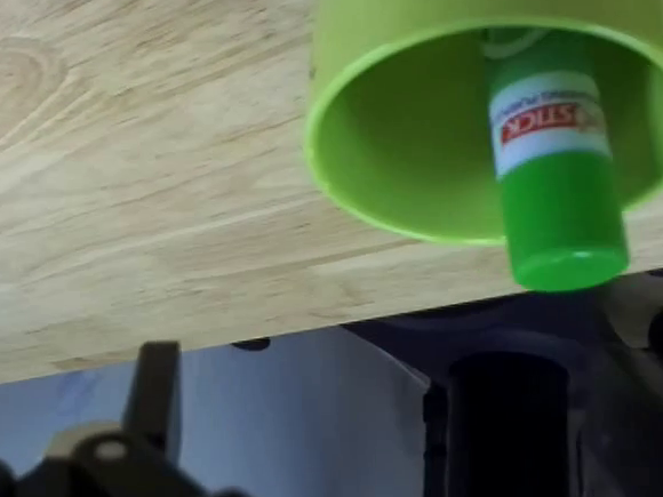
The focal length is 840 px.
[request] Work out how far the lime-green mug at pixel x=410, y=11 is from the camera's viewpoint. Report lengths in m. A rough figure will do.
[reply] 0.17
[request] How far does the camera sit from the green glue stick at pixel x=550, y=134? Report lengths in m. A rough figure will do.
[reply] 0.19
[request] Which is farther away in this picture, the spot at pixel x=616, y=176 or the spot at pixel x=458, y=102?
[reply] spot at pixel x=458, y=102
